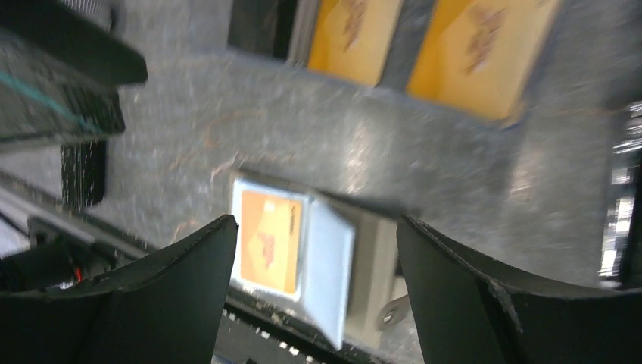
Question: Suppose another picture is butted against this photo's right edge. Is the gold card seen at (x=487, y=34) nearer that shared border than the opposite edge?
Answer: yes

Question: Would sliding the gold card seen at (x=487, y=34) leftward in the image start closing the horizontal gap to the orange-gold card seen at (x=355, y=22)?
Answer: yes

